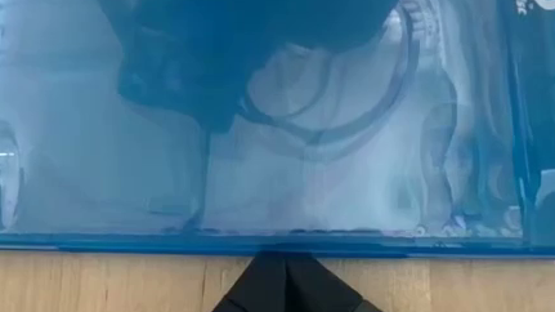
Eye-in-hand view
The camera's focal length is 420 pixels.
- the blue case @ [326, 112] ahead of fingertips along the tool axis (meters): 0.011
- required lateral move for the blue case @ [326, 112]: right
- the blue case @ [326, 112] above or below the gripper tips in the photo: above
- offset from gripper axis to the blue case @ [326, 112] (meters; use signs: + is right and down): 0.011, -0.040
